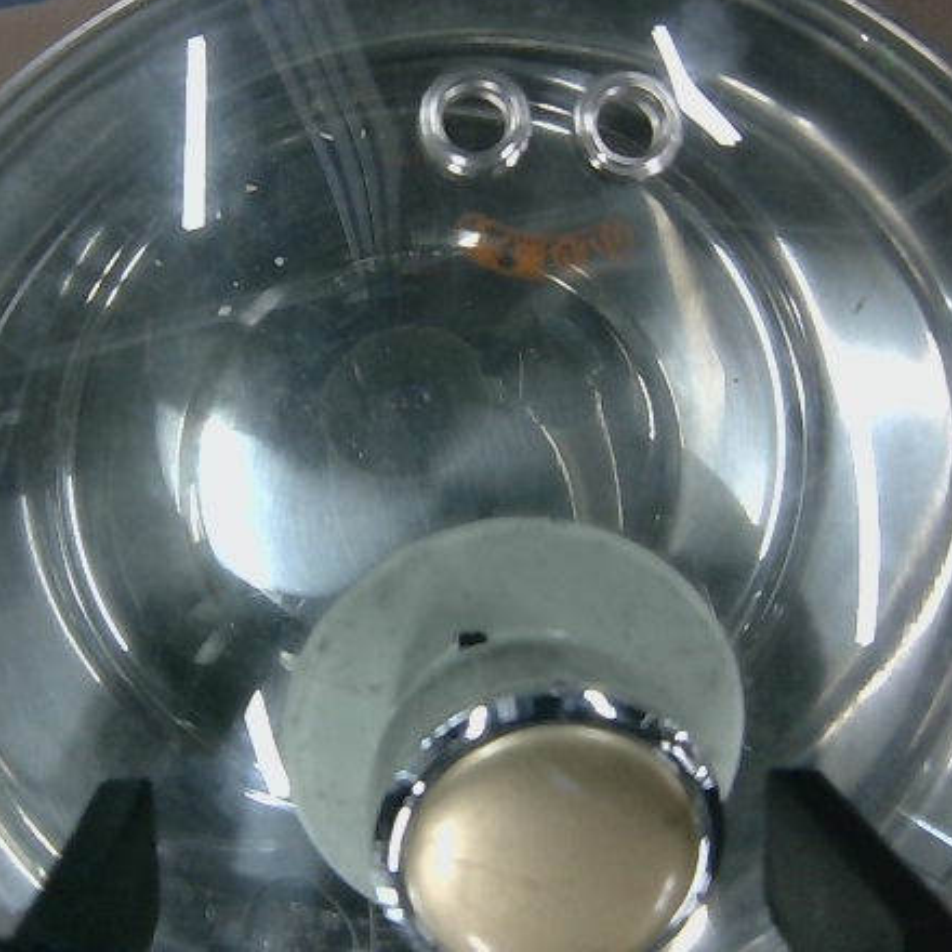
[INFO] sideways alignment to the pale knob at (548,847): Right by 0.009 meters.
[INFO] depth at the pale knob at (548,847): 0.124 meters.
